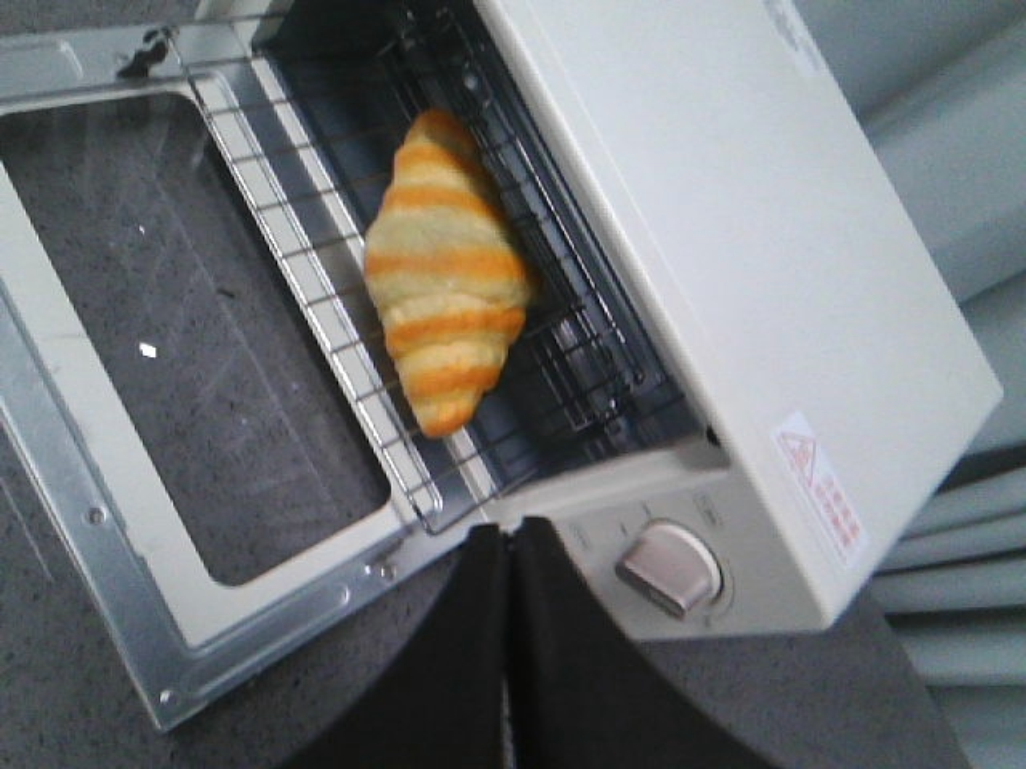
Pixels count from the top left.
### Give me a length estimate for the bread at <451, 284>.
113 mm

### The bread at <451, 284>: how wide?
65 mm

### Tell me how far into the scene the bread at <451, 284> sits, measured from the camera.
320 mm

